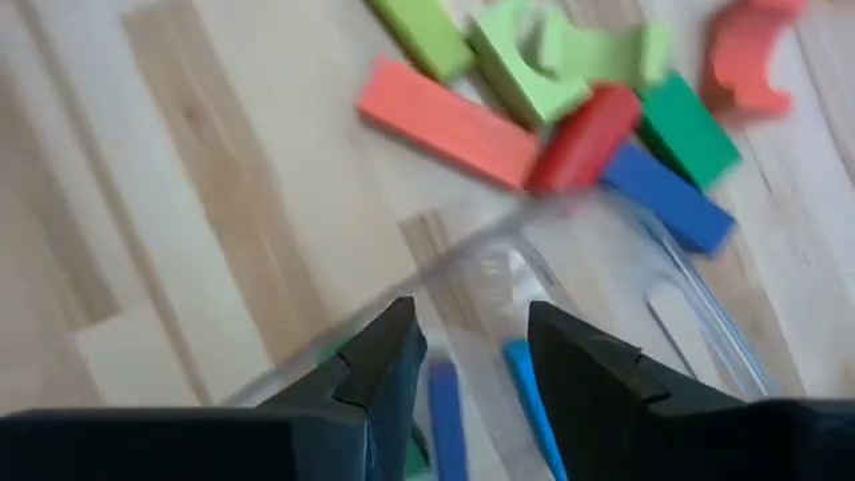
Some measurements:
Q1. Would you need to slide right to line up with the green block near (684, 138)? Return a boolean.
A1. True

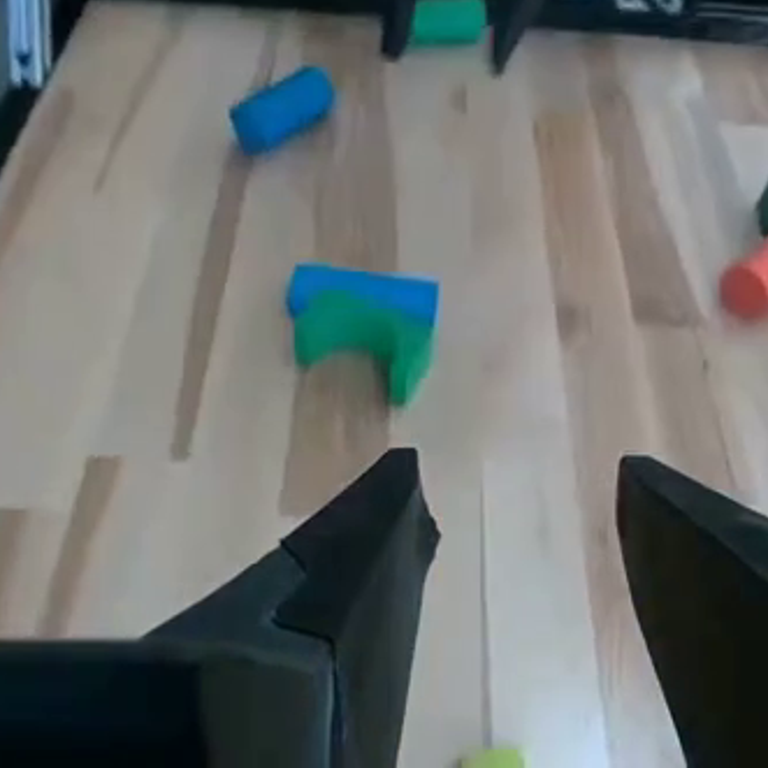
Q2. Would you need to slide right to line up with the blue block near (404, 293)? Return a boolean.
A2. False

